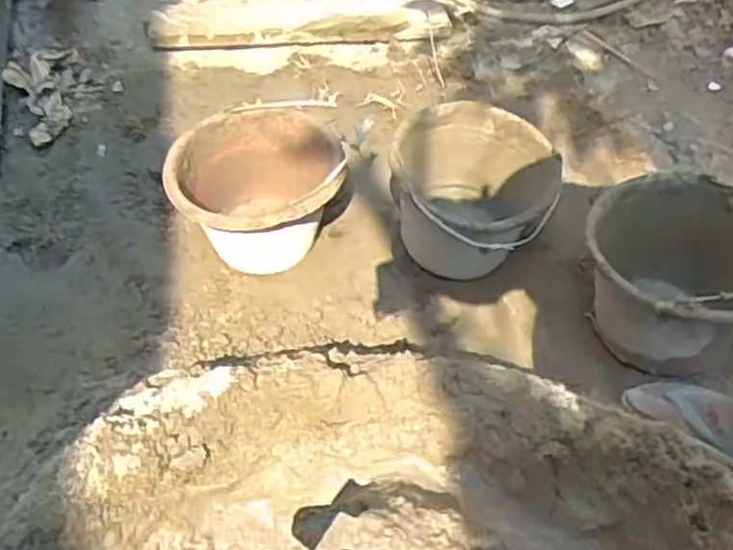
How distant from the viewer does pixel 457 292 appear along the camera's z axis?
1.39 meters

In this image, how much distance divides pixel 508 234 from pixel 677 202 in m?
0.28

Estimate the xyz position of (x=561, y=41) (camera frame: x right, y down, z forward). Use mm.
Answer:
(494, -590, 1920)

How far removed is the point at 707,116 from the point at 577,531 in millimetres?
1155

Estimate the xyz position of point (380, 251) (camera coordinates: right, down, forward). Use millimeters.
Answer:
(26, -42, 1390)

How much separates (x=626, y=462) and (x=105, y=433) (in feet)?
1.87

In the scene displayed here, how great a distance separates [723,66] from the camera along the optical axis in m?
1.78

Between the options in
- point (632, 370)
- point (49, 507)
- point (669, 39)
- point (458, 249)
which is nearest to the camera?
point (49, 507)

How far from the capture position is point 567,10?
79.76 inches

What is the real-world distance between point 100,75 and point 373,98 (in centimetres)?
73.5

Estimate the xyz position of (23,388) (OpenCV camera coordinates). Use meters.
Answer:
(-0.580, 0.191, 1.279)

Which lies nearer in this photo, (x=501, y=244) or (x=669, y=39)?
(x=501, y=244)

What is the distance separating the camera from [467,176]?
1.39 metres

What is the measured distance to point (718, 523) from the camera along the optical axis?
0.77 meters

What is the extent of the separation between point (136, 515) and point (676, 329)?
0.78 m

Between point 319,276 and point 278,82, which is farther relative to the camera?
point 278,82

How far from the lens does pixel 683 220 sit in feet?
3.97

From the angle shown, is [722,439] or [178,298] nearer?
[722,439]

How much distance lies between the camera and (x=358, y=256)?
4.603 ft

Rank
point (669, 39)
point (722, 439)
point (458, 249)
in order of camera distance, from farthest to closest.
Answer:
point (669, 39) > point (458, 249) > point (722, 439)

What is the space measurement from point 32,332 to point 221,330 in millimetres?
356

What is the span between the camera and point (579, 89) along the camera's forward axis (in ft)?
5.86

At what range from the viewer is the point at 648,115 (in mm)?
1691
